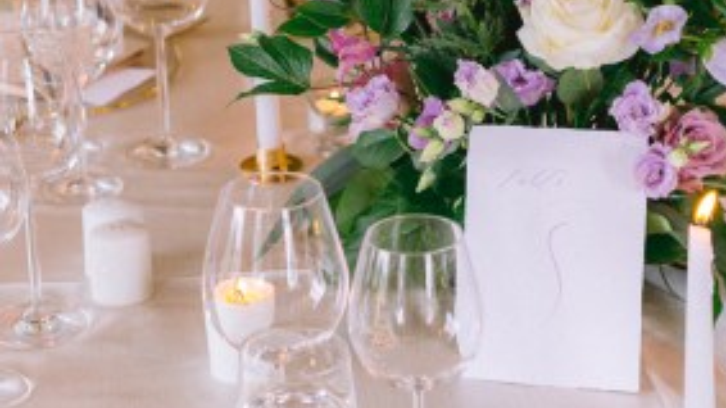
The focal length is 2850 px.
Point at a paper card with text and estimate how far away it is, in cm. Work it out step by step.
Pixel: (557, 255)
Endpoints: (545, 129), (570, 386)
Span in the image = √((570 − 545)² + (386 − 129)²) = 258 px
True span ≈ 15.3 cm
Distance = focal length × true span / span in the image = 2850 × 15.3 / 258 = 169.0 cm
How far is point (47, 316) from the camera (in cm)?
179.8
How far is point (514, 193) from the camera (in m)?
1.696
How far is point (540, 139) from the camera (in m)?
1.688
